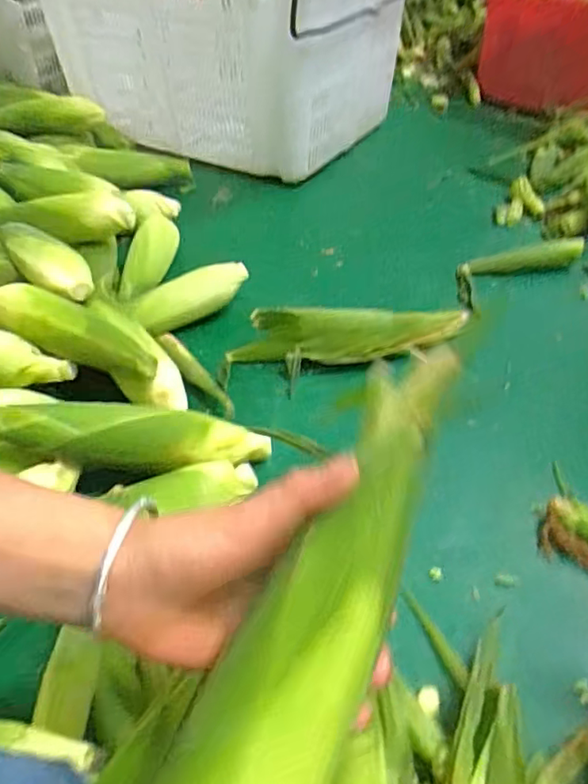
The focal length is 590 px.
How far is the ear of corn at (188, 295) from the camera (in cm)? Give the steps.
Endpoints: (134, 320), (247, 269)
Actual size ≈ 16.9 cm
Size in the image = √((247 - 134)² + (320 - 269)²) = 124 px
Depth = focal length · actual size / size in the image = 590 · 16.9 / 124 = 80.4 cm
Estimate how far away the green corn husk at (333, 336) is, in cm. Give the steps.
Endpoints: (252, 324), (463, 327)
Actual size ≈ 26.8 cm
Size in the image = √((463 - 252)² + (327 - 324)²) = 211 px
Depth = focal length · actual size / size in the image = 590 · 26.8 / 211 = 74.9 cm
